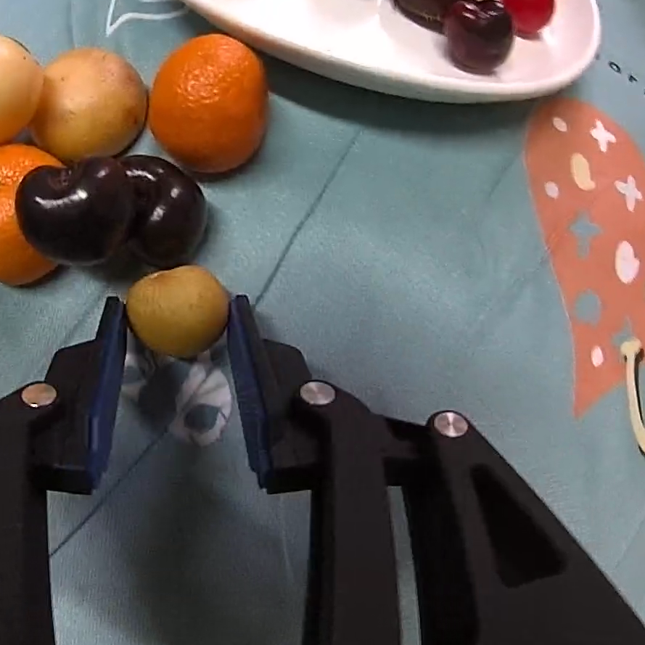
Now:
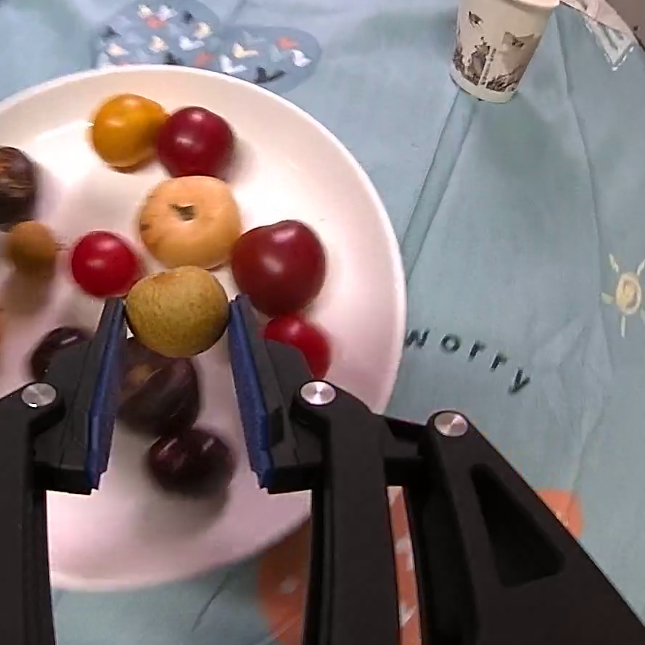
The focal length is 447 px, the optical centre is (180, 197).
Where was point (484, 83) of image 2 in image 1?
out of view
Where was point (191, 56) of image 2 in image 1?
out of view
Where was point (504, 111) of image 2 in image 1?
out of view
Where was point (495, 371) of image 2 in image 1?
out of view
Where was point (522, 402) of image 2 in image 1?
out of view
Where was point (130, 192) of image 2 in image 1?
out of view
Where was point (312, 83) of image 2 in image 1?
out of view
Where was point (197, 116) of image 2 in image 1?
out of view
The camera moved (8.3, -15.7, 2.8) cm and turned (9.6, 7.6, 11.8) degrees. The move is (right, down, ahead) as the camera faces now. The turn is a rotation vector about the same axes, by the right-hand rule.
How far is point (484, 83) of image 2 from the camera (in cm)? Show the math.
Same point in image 1: out of view, so can't triangulate
Depth ≈ 23.7 cm
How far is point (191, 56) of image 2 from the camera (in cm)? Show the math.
Same point in image 1: out of view, so can't triangulate
Depth ≈ 29.8 cm
